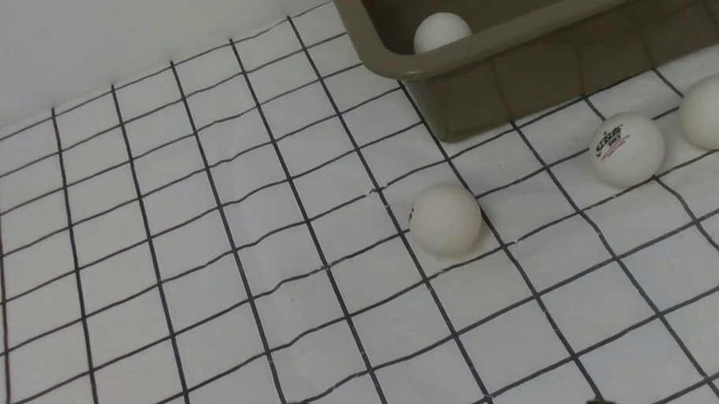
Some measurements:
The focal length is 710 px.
Measured across, the printed ball at pixel (627, 149) comes to 3.9 cm.
The plain ball at pixel (444, 218) is roughly 4.0 cm across.
From the lens, the box is about 41.4 cm away.
The depth of the printed ball at pixel (627, 149) is 37.9 cm.
